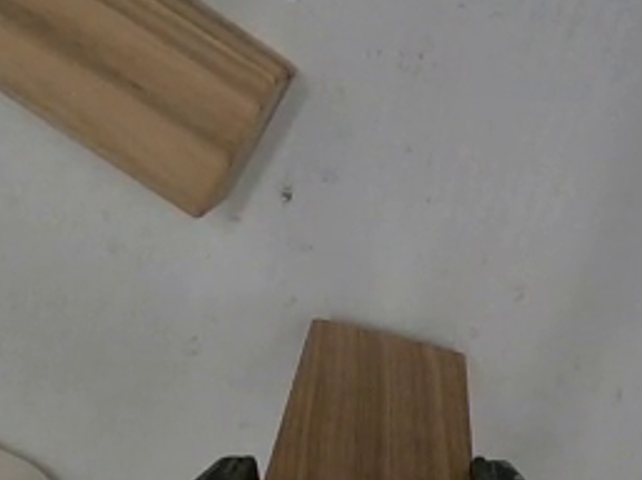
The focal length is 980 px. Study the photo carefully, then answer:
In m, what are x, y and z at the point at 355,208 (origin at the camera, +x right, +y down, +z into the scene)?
(0.007, -0.005, 0.183)

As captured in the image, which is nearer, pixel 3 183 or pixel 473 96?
pixel 473 96

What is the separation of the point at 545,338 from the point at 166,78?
0.269ft

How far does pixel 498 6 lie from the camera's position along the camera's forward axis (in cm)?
16.8

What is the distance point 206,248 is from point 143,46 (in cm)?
4.1

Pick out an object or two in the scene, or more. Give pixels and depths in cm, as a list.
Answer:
- small brown wood block [373, 463]: 14.0 cm

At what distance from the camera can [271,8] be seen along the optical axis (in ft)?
0.581

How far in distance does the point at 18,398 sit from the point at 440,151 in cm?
10.5

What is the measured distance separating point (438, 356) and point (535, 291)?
2.2cm

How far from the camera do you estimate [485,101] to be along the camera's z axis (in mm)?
172

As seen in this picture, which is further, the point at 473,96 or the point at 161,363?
the point at 161,363

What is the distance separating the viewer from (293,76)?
179 mm

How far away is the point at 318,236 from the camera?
0.186m

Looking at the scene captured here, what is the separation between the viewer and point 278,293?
0.628 feet

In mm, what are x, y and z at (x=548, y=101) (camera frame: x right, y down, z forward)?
(39, -24, 170)

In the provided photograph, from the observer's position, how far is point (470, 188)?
0.581 ft

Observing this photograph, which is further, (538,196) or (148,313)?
(148,313)

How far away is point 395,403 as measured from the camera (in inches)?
6.23
